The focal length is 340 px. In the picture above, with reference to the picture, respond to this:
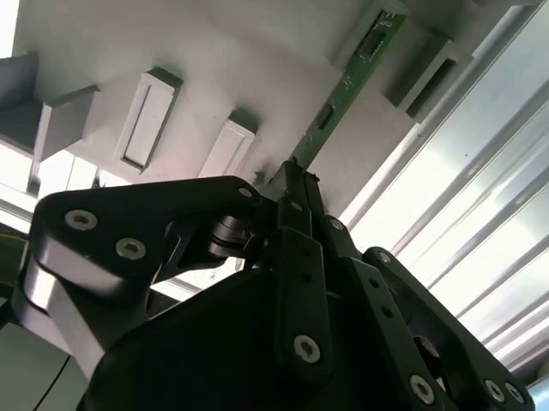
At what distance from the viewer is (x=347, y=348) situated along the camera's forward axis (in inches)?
3.14

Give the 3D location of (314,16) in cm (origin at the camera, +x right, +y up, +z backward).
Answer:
(2.0, 9.0, -16.3)

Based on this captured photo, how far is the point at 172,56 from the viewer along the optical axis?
17.5 cm

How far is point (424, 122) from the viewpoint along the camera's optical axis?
0.629 feet

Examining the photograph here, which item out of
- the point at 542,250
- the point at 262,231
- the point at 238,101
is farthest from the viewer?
the point at 542,250

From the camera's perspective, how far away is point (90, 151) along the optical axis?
20.5cm

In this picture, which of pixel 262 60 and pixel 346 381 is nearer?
pixel 346 381

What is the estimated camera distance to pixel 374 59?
14.8 centimetres

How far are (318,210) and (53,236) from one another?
9.3cm

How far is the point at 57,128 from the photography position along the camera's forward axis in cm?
16.6

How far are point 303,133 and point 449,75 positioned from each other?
0.249 feet

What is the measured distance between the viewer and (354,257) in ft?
0.38

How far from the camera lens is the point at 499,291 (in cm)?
24.9

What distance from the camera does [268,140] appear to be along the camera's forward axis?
0.639ft

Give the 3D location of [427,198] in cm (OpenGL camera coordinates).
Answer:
(9.8, 0.3, -21.5)

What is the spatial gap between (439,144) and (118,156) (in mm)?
185

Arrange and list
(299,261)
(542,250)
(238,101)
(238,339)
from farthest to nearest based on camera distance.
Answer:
(542,250)
(238,101)
(299,261)
(238,339)

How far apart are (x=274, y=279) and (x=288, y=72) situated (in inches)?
5.00

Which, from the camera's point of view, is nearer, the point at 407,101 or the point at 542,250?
the point at 407,101

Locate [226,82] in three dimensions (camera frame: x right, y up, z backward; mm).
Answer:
(-25, 64, -180)

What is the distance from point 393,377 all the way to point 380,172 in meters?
0.16

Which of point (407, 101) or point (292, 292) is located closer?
point (292, 292)

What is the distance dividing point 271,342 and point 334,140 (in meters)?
0.15
